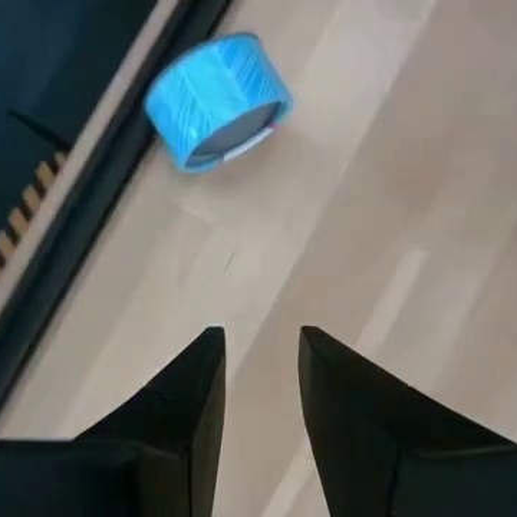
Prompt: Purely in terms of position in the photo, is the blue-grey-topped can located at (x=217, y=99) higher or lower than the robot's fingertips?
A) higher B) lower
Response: A) higher

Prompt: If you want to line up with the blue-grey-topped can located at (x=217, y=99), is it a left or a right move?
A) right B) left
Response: B) left

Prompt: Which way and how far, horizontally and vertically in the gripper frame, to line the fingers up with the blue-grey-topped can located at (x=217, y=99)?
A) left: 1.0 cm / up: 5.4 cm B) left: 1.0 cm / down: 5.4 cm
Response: A) left: 1.0 cm / up: 5.4 cm

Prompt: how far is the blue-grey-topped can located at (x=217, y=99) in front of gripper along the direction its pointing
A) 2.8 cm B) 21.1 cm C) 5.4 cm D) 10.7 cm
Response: D) 10.7 cm

